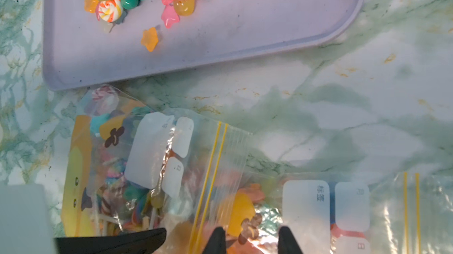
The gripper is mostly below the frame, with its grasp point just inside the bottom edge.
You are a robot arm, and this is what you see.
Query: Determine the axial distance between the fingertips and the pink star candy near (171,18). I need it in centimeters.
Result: 17.0
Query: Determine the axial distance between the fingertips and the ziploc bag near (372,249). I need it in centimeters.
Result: 2.4
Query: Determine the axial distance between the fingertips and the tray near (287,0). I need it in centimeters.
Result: 13.0
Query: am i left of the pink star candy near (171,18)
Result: no
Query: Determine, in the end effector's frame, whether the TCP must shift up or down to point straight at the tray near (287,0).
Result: up
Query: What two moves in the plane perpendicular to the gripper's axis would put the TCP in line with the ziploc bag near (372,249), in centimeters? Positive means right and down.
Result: (7.5, 4.0)
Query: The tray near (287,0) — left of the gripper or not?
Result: no
